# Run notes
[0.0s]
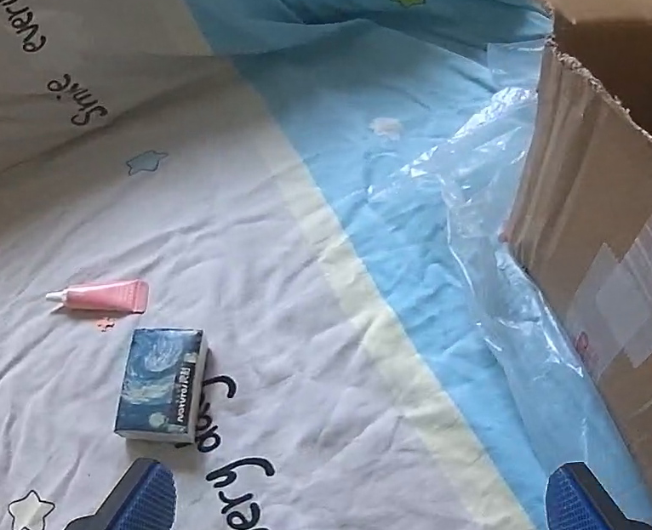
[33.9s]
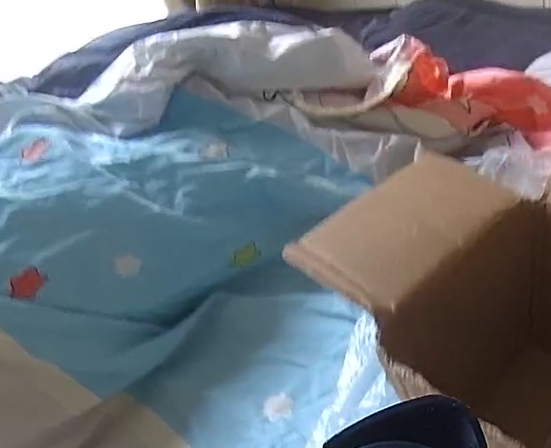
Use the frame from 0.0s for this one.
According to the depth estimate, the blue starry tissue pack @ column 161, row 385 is 262 mm from the camera.
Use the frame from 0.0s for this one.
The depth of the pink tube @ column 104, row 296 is 318 mm.
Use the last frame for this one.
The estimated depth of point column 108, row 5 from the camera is 1162 mm.
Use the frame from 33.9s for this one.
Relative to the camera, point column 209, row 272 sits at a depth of 506 mm.
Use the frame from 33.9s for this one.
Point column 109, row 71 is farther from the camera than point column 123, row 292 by 122 mm.
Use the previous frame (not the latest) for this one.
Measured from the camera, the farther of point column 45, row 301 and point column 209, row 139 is point column 209, row 139.
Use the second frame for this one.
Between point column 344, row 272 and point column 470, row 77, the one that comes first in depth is point column 344, row 272.
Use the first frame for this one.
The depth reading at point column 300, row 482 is 249 mm.
